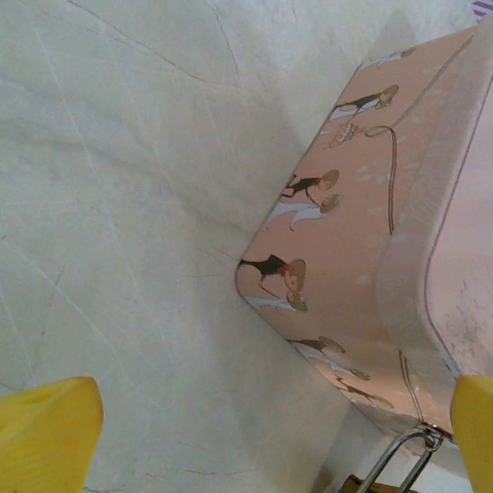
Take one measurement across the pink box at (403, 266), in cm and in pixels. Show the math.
Physical size ≈ 19.8 cm
Edge pixels: (361, 66), (437, 424)
Size in pixels = sqrt((437 - 361)^2 + (424 - 66)^2) = 366 px
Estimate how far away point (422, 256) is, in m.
0.122
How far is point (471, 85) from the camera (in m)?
0.161
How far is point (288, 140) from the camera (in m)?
0.201
